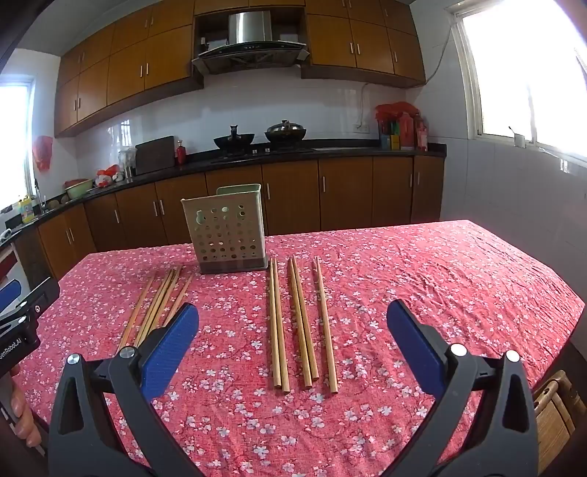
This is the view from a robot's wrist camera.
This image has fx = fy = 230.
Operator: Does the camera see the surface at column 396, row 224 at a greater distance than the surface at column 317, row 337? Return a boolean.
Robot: true
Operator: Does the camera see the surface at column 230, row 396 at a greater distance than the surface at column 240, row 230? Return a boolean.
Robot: false
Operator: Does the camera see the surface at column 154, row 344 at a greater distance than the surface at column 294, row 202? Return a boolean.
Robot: false
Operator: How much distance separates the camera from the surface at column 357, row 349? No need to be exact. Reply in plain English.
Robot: The distance from the camera to the surface at column 357, row 349 is 226 mm.
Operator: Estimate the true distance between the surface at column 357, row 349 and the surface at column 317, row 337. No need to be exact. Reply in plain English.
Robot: The actual distance between the surface at column 357, row 349 and the surface at column 317, row 337 is close to 51 mm.
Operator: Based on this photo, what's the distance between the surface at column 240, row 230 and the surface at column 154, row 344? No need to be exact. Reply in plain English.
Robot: The distance separating the surface at column 240, row 230 and the surface at column 154, row 344 is roughly 310 mm.
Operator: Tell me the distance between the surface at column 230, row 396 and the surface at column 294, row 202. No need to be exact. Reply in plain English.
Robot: The straight-line distance between the surface at column 230, row 396 and the surface at column 294, row 202 is 1419 mm.
